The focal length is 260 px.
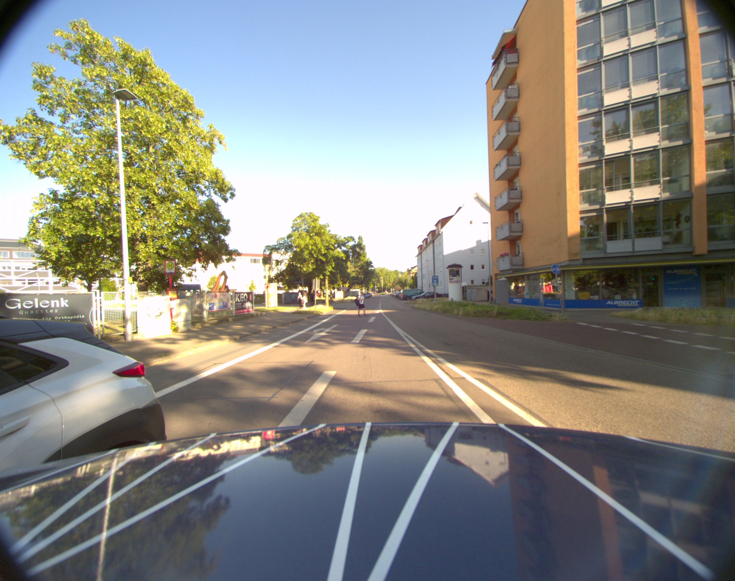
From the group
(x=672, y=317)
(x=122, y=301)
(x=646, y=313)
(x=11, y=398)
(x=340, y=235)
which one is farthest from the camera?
(x=340, y=235)

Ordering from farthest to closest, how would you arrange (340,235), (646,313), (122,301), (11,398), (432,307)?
(340,235)
(432,307)
(646,313)
(122,301)
(11,398)

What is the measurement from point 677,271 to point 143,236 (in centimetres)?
2907

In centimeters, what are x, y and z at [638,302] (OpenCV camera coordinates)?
(1554, 54, 1487)

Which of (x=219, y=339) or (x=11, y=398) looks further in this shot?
(x=219, y=339)

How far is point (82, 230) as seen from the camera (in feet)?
34.4

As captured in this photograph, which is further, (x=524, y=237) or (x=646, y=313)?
(x=524, y=237)

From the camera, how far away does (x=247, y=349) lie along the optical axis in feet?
28.2

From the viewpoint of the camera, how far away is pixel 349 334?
10.8 meters

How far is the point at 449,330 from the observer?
11.4 m

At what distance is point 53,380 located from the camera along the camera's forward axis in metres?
1.46

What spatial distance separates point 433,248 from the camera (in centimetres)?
5757

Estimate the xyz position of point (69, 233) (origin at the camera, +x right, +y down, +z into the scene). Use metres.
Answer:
(-11.56, -2.32, 9.98)

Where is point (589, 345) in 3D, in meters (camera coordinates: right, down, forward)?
(6.68, 1.57, 7.83)

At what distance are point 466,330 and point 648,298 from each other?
16056 mm

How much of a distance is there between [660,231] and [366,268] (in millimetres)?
52186

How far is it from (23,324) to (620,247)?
2461cm

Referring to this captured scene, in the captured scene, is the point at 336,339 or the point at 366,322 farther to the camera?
the point at 366,322

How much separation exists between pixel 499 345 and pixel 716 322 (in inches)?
368

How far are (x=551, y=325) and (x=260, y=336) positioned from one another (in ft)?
42.4

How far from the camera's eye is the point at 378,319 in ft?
52.6

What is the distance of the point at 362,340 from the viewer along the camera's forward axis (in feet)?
30.6

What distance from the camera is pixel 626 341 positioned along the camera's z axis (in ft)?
26.9
